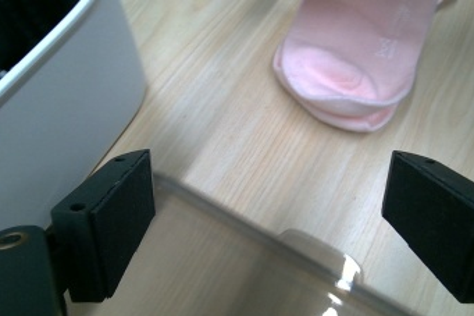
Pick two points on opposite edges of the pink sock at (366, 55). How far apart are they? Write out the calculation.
True size ≈ 8.4 cm
Opposite edges: (290, 29), (415, 73)
Apparent size = sqrt((415 - 290)^2 + (73 - 29)^2) = 133 px
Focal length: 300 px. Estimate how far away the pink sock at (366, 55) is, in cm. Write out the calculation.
Distance from the camera = focal length * true size / apparent size = 300 * 8.4 / 133 = 18.9 cm
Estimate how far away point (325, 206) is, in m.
0.157
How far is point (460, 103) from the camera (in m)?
0.183
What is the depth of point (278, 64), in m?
0.188
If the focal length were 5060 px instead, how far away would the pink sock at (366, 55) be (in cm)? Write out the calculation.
Distance from the camera = focal length * true size / apparent size = 5060 * 8.4 / 133 = 319.6 cm
